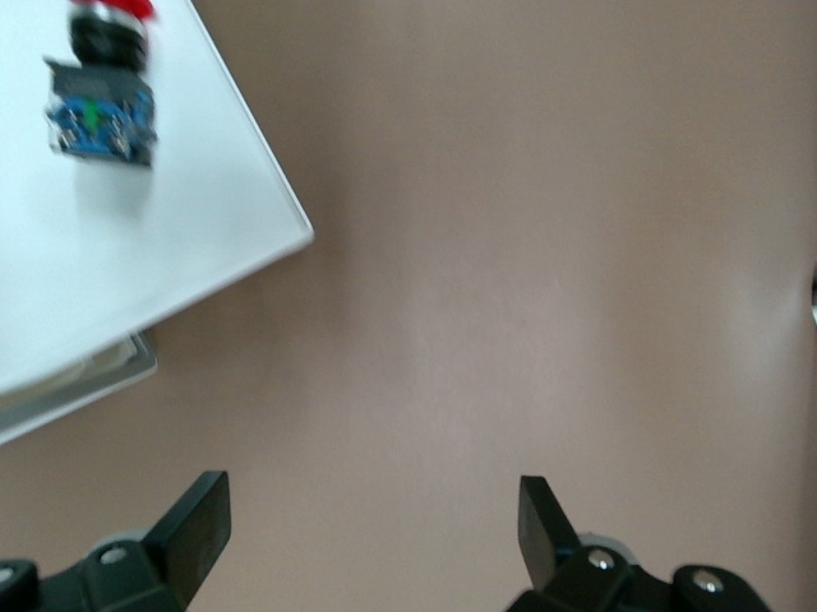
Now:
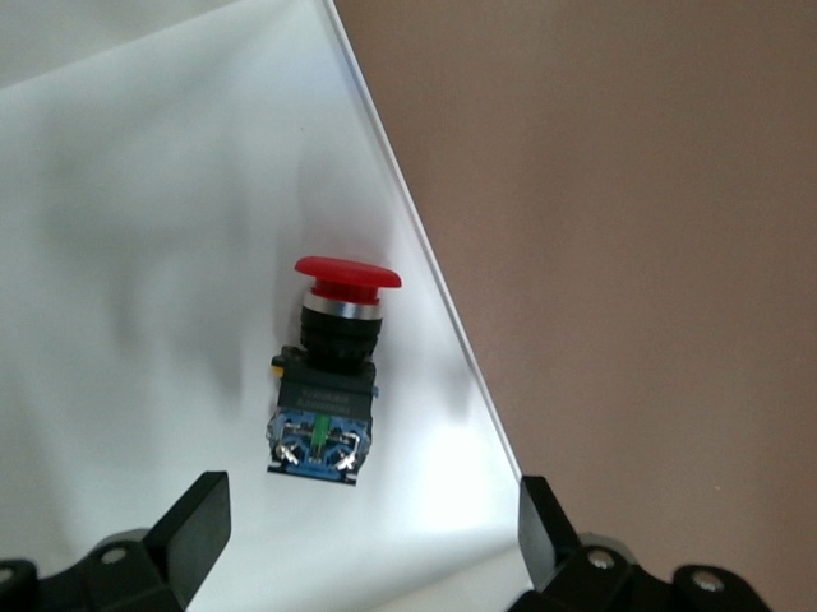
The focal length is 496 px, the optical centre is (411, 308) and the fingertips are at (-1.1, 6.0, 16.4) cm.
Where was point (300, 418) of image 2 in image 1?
[70, 103]
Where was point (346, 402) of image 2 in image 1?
[111, 89]
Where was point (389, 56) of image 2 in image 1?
out of view
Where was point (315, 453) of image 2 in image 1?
[89, 135]
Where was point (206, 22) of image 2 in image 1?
out of view
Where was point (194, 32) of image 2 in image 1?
out of view
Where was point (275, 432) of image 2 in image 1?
[51, 116]
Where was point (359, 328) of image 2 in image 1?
[113, 28]
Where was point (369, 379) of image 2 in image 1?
[128, 71]
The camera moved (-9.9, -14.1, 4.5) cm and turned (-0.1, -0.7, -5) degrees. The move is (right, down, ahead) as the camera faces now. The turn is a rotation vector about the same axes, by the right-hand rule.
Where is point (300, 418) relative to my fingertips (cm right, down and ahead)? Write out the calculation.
Match in image 1: (70, 103)
Lens distortion: small
With the camera's turn undone = (70, 103) rotated by (0.1, 0.7, 5) degrees = (98, 75)
Shift in y = 75 - 418 = -343 px
Pixels from centre = 75 - 308 = -233 px
Depth = (focal length * move down - pixels from centre * move ahead) / shift = (496 * (-14.1) - (-233) * 4.5) / (-343) = (-6993.6 - (-1048.5)) / (-343) = -5945.1 / (-343) = 17.3 cm
Right of the camera = (x - centre x) * depth / focal length = (300 - 411) * 17.3 / 496 = -3.9 cm
Down from the camera = (y - centre y) * depth / focal length = (418 - 308) * 17.3 / 496 = 3.8 cm
From the fingertips = (right, down, depth) - fingertips = (-3.9, 3.8, 17.3) - (-1.1, 6.0, 16.4) = (-2.8, -2.2, 0.9) cm
Between the fingers? no
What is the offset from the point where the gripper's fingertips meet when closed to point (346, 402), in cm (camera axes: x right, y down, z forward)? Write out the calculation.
Match in image 1: (111, 89)
Lens distortion: small
With the camera's turn undone = (111, 89) rotated by (0.1, 0.7, 5) degrees = (139, 65)
Shift in y = 65 - 402 = -337 px
Pixels from centre = 65 - 308 = -243 px
Depth = (focal length * move down - pixels from centre * move ahead) / shift = (496 * (-14.1) - (-243) * 4.5) / (-337) = (-6993.6 - (-1093.5)) / (-337) = -5900.1 / (-337) = 17.5 cm
Right of the camera = (x - centre x) * depth / focal length = (346 - 411) * 17.5 / 496 = -2.3 cm
Down from the camera = (y - centre y) * depth / focal length = (402 - 308) * 17.5 / 496 = 3.3 cm
From the fingertips = (right, down, depth) - fingertips = (-2.3, 3.3, 17.5) - (-1.1, 6.0, 16.4) = (-1.2, -2.7, 1.1) cm
Between the fingers? no
